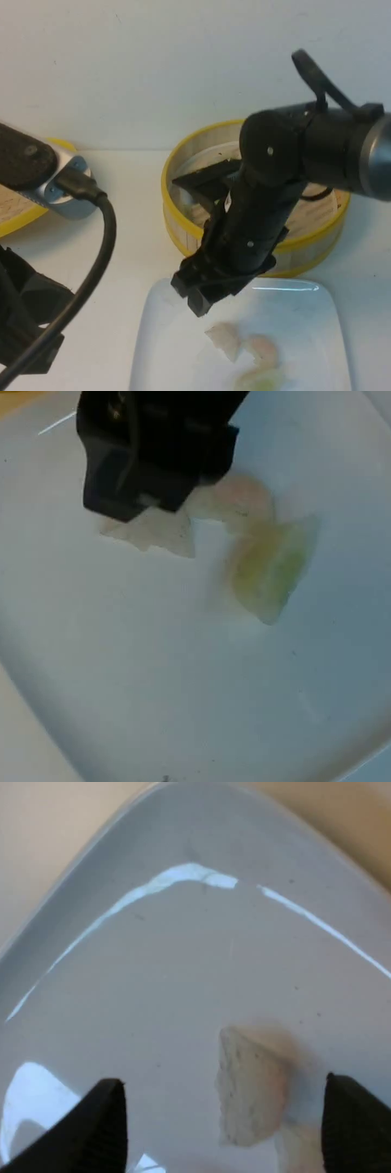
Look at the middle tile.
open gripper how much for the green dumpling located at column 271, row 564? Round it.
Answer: I'd say 4 cm.
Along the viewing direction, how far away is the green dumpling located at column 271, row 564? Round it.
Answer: It's 38 cm away.
